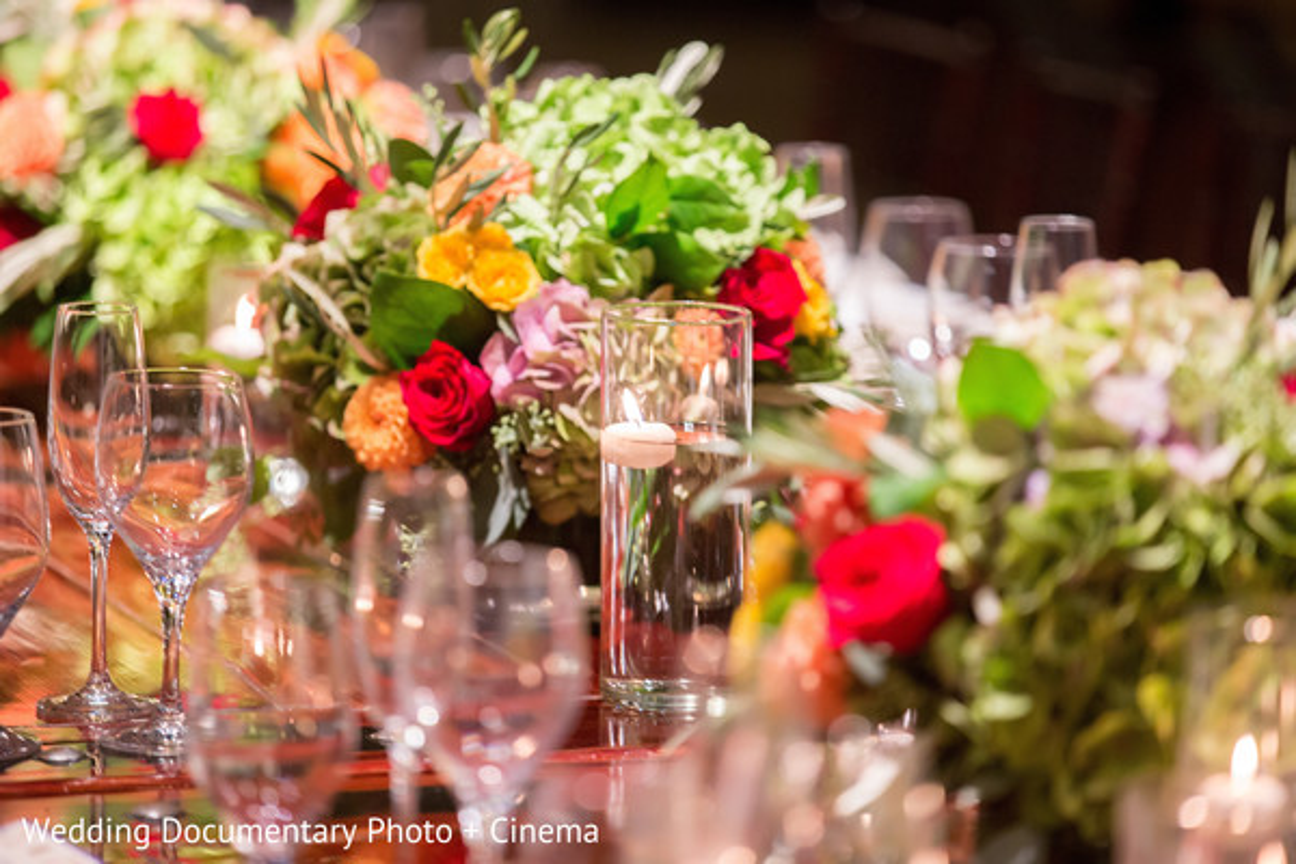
[INFO] width of the red rose at x=884, y=584 in scene: 0.06 meters
[INFO] the wine glass at x=72, y=467 or the red rose at x=884, y=584 farther away: the wine glass
[INFO] the glass stem at x=100, y=599 estimated length: 0.08 meters
[INFO] larger in reality the glass rim at x=675, y=305 or the cylindrical glass vase at x=662, y=502: the cylindrical glass vase
[INFO] the wine glass at x=72, y=467 length estimate: 0.22 meters
[INFO] the cylindrical glass vase at x=662, y=502 width across: 0.07 meters
